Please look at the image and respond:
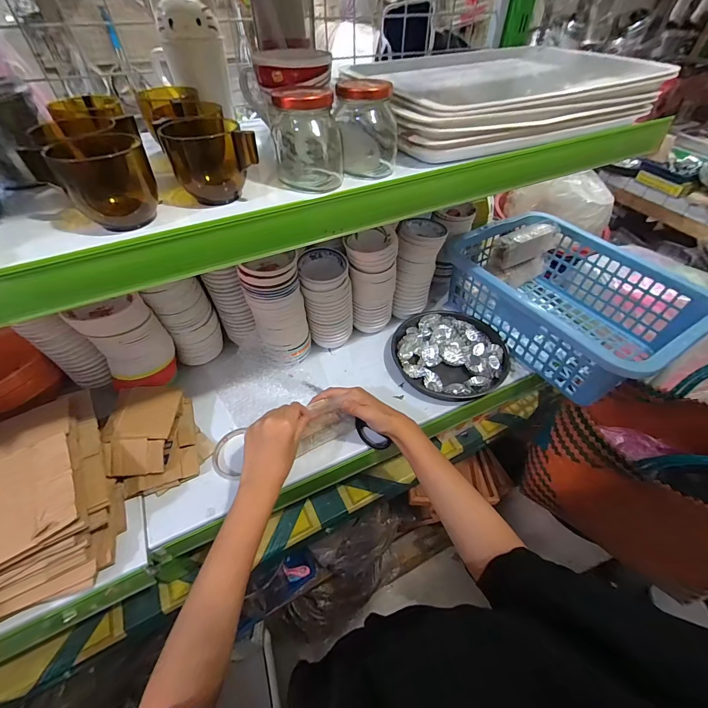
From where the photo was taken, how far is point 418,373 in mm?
656

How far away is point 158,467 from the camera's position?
496mm

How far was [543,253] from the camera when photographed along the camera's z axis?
2.686ft

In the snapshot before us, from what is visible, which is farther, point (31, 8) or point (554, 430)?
point (31, 8)

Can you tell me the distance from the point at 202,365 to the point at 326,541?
50.5cm

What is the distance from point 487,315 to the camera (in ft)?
2.298

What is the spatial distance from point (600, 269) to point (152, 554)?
946 millimetres

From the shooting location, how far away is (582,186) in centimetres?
101.2

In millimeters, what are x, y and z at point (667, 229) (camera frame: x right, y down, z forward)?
(1539, -611, 1701)

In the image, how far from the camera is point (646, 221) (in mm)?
1834

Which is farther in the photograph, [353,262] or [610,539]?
[610,539]

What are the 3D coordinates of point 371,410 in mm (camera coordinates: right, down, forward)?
(25, 82, 500)

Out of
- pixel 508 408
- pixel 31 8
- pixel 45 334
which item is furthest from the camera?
pixel 31 8

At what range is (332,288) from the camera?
1.898 ft

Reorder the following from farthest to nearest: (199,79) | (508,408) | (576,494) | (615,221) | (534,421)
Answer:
1. (615,221)
2. (534,421)
3. (508,408)
4. (576,494)
5. (199,79)

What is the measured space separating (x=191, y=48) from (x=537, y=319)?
62.0 cm

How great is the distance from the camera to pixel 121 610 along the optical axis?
0.518 m

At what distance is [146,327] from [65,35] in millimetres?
1913

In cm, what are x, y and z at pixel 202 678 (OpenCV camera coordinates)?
(-14.8, 31.6, 33.8)

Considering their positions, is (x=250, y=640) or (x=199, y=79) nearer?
(x=199, y=79)

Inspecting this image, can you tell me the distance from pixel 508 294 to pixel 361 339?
288 mm

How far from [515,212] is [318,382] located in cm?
96.7

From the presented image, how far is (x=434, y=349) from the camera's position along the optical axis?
2.207 ft
